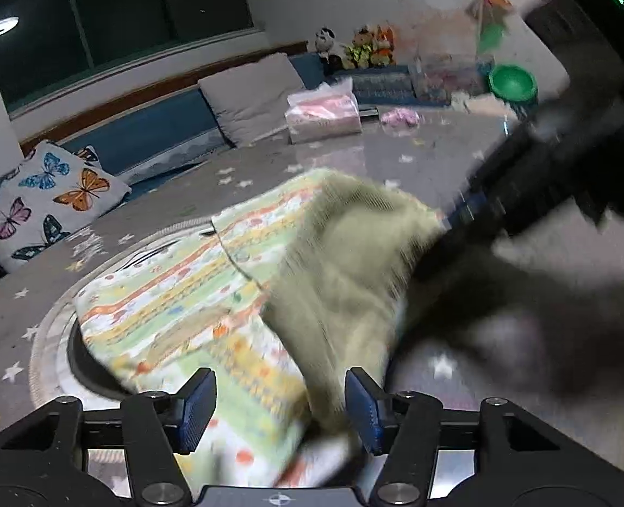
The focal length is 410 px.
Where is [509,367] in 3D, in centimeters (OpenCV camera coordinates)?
(11.7, 6.5, 21.1)

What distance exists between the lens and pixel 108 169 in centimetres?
174.1

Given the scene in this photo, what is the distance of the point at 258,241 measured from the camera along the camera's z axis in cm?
39.8

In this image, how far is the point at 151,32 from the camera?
2.480 metres

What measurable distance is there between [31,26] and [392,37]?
2323 millimetres

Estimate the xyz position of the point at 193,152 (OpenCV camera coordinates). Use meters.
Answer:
(-0.608, -0.531, 2.001)

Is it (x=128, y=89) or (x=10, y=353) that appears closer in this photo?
(x=10, y=353)

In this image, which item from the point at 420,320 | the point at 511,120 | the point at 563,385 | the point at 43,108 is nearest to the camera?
the point at 563,385

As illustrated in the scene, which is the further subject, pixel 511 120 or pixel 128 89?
pixel 128 89

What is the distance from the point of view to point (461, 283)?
0.284 metres

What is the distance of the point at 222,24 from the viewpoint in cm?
283.3

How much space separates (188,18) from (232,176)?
276.5 cm

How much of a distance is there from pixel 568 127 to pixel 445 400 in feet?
0.519

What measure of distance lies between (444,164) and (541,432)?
0.451 metres

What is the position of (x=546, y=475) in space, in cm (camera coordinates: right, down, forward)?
(4.4, 3.9, 5.7)

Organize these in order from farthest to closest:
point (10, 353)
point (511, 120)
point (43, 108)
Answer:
point (43, 108), point (511, 120), point (10, 353)

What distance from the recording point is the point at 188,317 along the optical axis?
303 mm

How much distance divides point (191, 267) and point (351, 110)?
1.340ft

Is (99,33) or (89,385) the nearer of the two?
(89,385)

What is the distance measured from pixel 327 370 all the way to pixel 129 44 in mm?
3000

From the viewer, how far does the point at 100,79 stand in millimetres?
2145

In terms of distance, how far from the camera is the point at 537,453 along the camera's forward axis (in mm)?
64

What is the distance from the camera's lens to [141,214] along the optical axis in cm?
54.7
